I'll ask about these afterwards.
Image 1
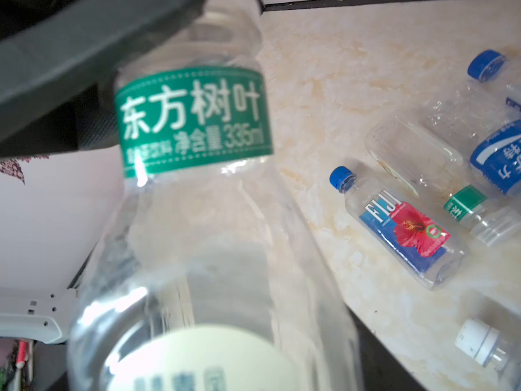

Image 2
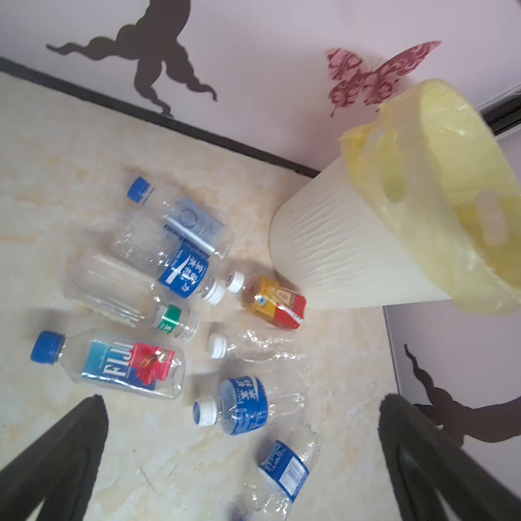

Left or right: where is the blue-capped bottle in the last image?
left

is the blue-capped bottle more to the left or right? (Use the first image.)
right

